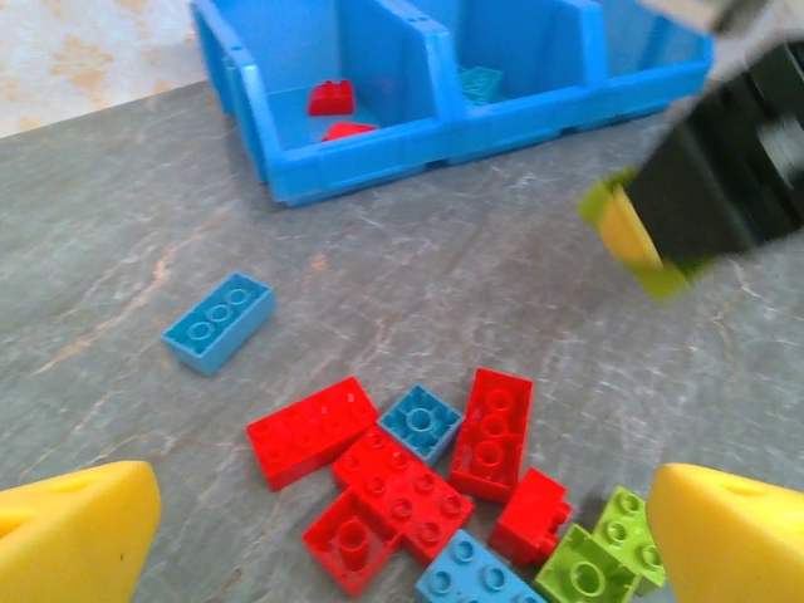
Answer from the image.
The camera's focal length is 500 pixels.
1. For a person standing opposite the camera and facing it, which side of the blue brick located at x=420, y=420 is the blue lego located at x=205, y=338 on from their point of view, left or right?
Right.
2. Relative to the blue lego located at x=205, y=338, is the camera's pointing error a rightward one?
Yes.
